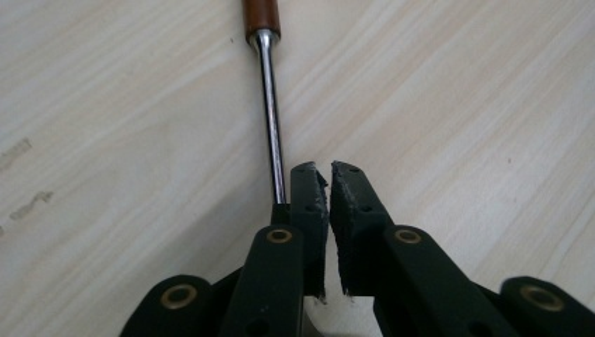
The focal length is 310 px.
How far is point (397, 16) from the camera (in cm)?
16.4
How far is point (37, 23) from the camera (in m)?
0.15
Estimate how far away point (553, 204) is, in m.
0.14
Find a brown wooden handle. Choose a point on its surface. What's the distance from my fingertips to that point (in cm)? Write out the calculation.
Where the fingertips would meet: pixel (323, 188), depth ≈ 11.4 cm
Brown wooden handle: pixel (261, 23), depth ≈ 14.0 cm
Forward = object depth - fingertip depth = 14.0 - 11.4 = 2.6 cm
Right of the fingertips ≈ -2.6 cm
Down from the fingertips ≈ -7.5 cm
Straight-line distance = √(forward² + right² + down²) = √(2.6² + (-2.6)² + (-7.5)²) = 8.4 cm
